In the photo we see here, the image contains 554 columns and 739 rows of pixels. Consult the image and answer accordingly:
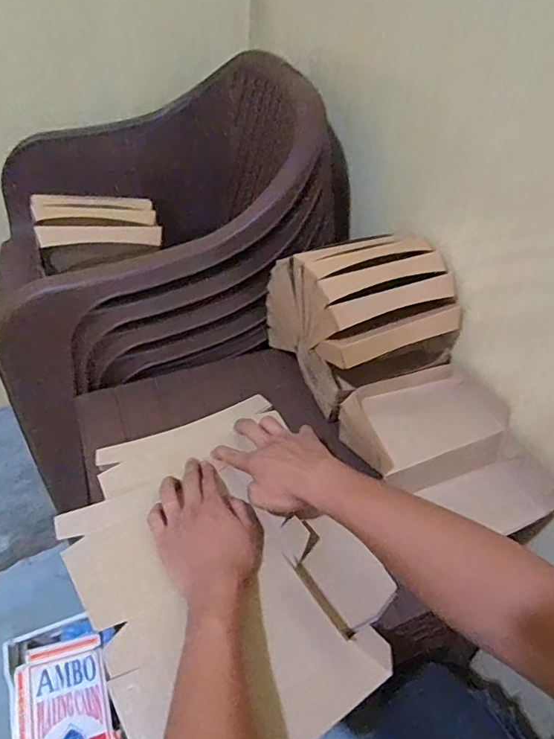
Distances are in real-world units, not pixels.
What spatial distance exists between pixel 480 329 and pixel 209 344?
16.04 inches

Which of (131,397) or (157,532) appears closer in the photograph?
(157,532)

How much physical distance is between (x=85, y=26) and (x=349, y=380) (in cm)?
92.2

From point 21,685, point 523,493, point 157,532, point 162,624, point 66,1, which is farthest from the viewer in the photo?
point 66,1

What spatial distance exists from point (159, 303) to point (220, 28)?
685 millimetres

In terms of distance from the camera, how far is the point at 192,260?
2.521 feet

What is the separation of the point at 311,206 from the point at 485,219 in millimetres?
257

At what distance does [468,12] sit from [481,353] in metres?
0.381

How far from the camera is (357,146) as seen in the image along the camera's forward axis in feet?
2.680

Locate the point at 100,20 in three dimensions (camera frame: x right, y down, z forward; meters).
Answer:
(-0.350, -0.690, 1.072)

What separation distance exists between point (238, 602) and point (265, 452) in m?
0.162

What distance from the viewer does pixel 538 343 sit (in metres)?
0.580

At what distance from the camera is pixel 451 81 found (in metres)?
0.616

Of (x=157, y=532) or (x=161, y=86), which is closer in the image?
(x=157, y=532)

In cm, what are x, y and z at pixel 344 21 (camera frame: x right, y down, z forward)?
(10.2, -51.3, 78.3)

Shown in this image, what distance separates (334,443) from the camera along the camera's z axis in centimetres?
66.3

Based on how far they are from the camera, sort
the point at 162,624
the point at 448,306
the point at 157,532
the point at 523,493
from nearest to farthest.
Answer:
1. the point at 162,624
2. the point at 157,532
3. the point at 523,493
4. the point at 448,306

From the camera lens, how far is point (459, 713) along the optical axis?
52.1 cm

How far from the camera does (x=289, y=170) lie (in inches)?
28.61

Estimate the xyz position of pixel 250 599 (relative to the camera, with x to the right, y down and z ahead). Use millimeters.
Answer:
(-26, 229, 487)

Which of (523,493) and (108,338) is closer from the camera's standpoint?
(523,493)

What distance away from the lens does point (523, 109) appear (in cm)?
52.9

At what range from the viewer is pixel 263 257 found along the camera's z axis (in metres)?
0.770
